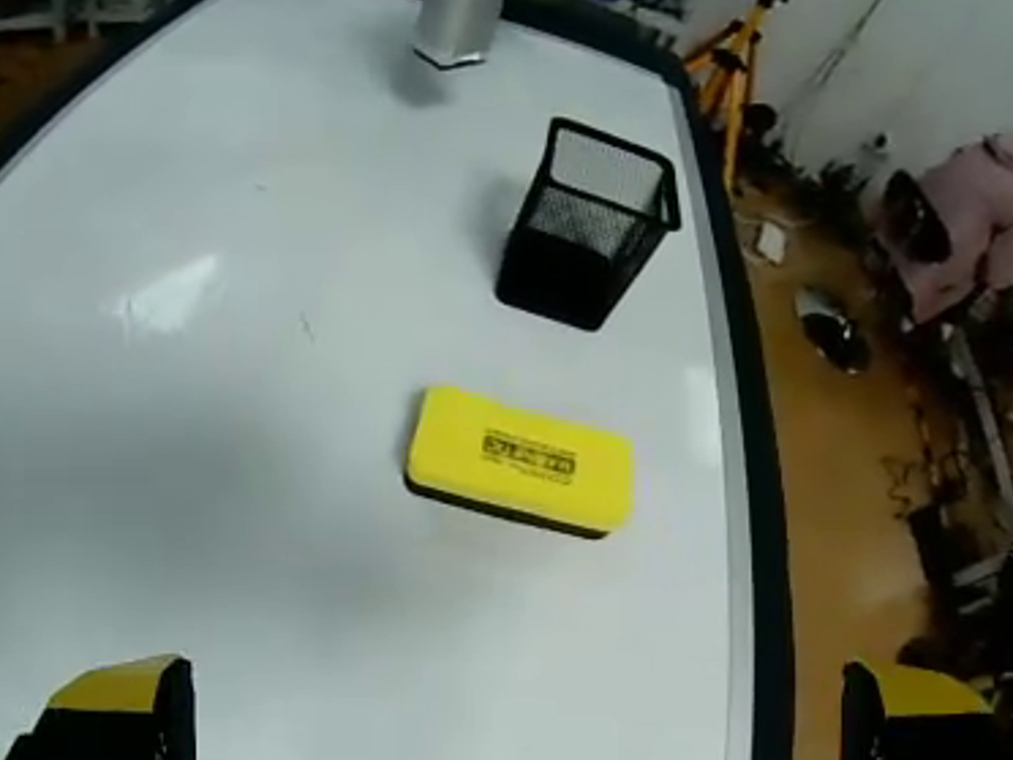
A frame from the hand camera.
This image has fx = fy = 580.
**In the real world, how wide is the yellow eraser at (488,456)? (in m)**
approx. 0.05m

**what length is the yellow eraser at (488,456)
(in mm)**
approx. 107mm

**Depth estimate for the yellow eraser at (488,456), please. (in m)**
approx. 0.27m

